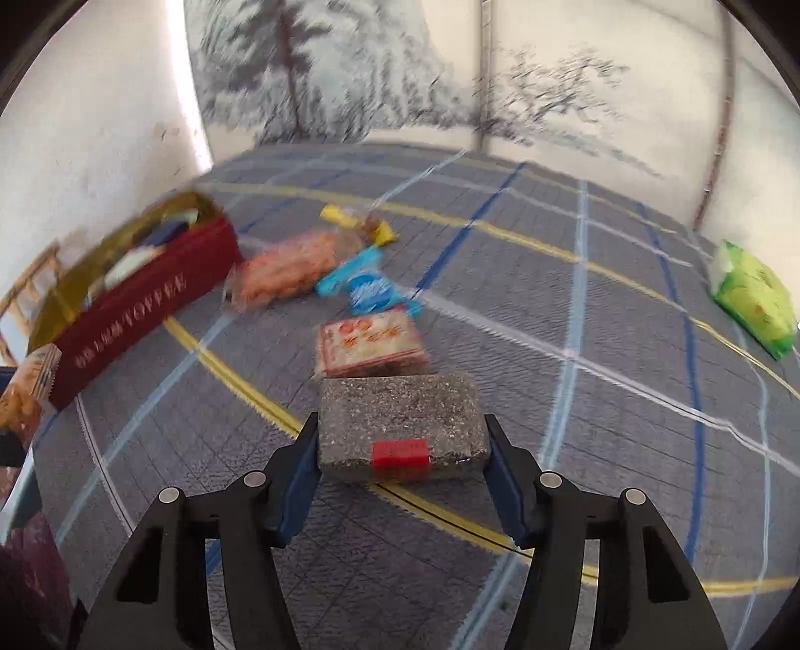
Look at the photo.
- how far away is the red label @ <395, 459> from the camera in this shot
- That's 8.7 centimeters.
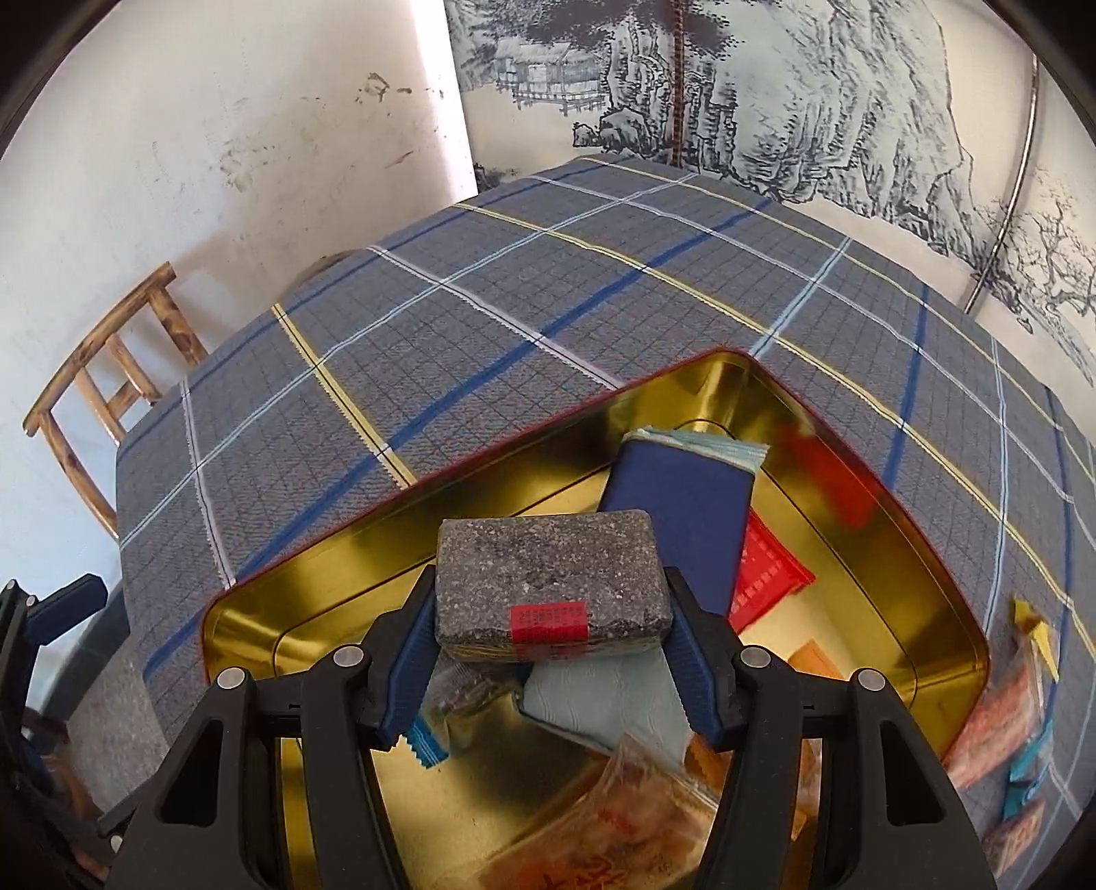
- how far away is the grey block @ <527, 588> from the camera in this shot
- That's 10.0 centimeters.
